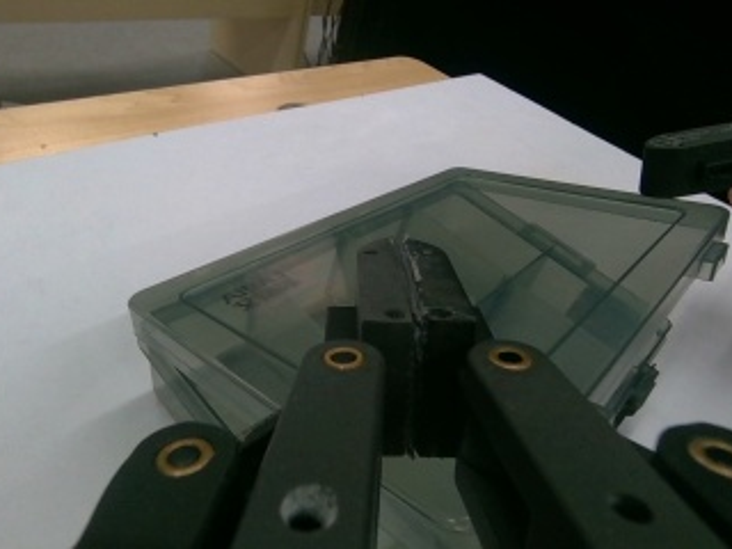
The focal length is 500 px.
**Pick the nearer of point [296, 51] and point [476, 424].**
Point [476, 424]

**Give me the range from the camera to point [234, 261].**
19.9cm

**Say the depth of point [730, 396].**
27.4cm

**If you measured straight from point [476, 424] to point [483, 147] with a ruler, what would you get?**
39.0cm

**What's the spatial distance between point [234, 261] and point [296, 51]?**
179.0cm

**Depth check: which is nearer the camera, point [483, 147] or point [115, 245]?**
Point [115, 245]

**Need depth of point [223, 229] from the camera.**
27.2cm

